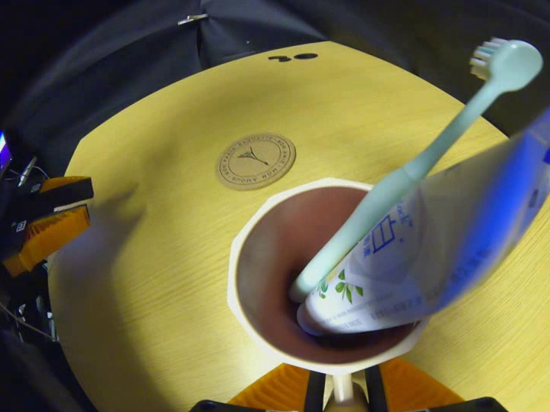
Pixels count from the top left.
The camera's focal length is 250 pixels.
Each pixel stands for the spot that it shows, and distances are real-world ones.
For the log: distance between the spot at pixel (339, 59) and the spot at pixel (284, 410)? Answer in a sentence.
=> The direct distance between the spot at pixel (339, 59) and the spot at pixel (284, 410) works out to 62.4cm.
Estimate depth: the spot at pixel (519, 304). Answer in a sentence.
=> The picture puts the spot at pixel (519, 304) at a depth of 12.2cm.
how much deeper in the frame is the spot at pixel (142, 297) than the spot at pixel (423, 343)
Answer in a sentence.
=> Seen from the camera, the spot at pixel (142, 297) lies further off than the spot at pixel (423, 343) by about 8.3cm.
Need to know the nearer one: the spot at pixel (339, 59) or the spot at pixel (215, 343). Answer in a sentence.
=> Between the spot at pixel (339, 59) and the spot at pixel (215, 343), the one more in the foreground is the spot at pixel (215, 343).
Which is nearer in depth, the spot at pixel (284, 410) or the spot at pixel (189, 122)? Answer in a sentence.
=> From the camera's viewpoint, the closer of the spot at pixel (284, 410) and the spot at pixel (189, 122) is the spot at pixel (284, 410).
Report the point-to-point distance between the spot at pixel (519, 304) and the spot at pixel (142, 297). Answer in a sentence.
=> The direct distance between the spot at pixel (519, 304) and the spot at pixel (142, 297) works out to 38.3cm.
